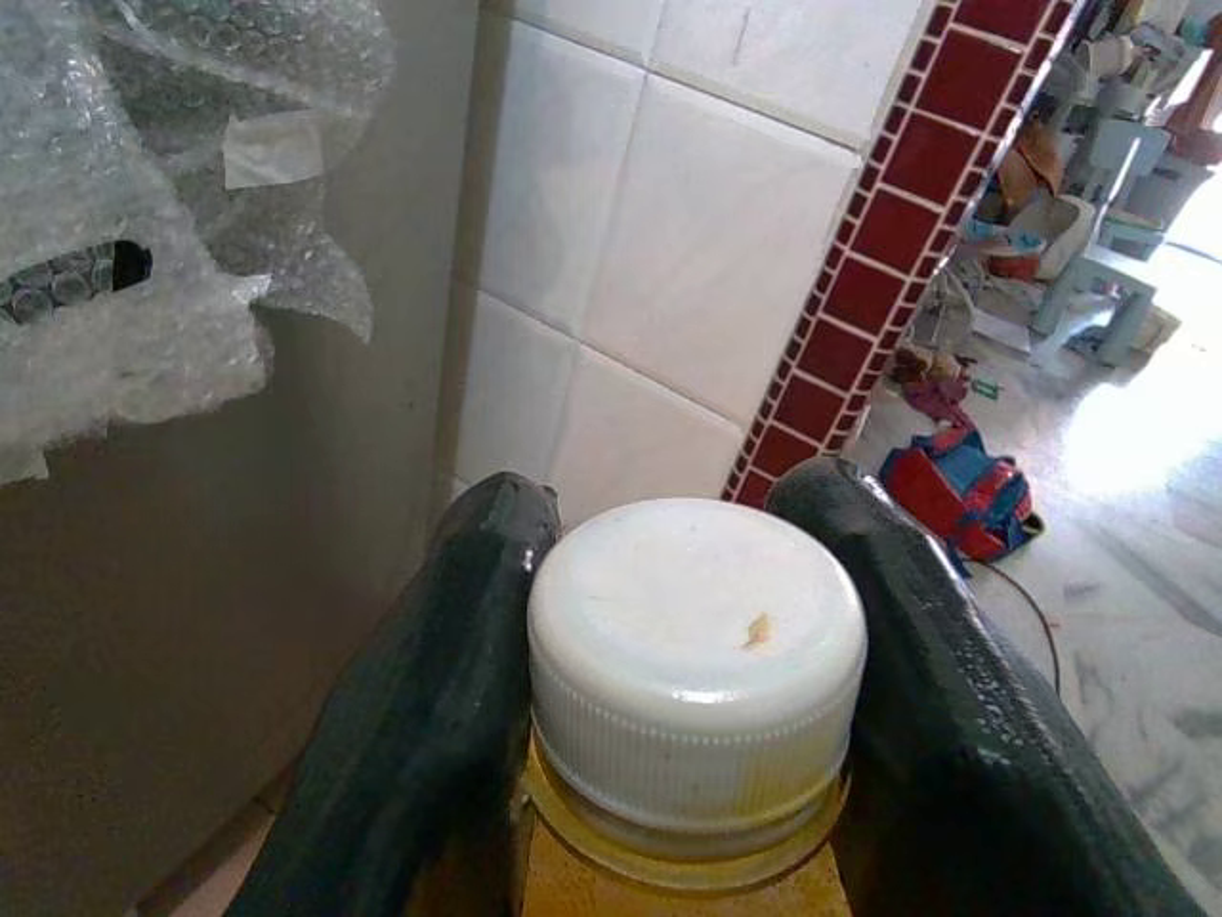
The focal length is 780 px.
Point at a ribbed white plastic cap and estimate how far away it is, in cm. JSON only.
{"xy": [697, 629], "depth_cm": 6.0}
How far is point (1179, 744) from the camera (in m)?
1.12
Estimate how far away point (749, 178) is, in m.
0.54
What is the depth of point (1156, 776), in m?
1.06
